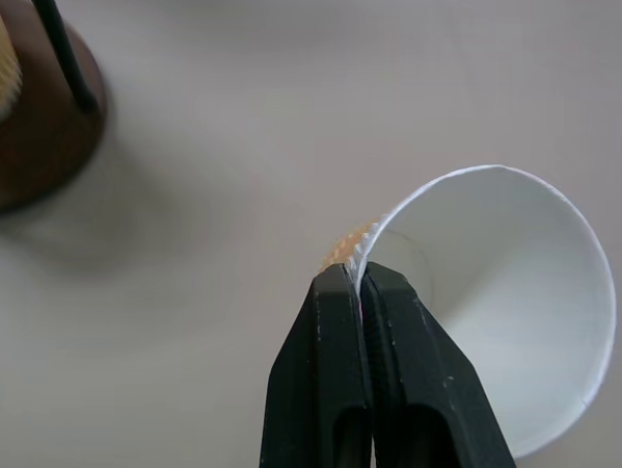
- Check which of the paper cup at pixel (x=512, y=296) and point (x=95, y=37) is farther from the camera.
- Point (x=95, y=37).
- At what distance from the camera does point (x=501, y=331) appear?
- 13.0 cm.
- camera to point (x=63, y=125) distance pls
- 18.3 cm.
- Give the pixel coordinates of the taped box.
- I can't find the taped box in this picture.
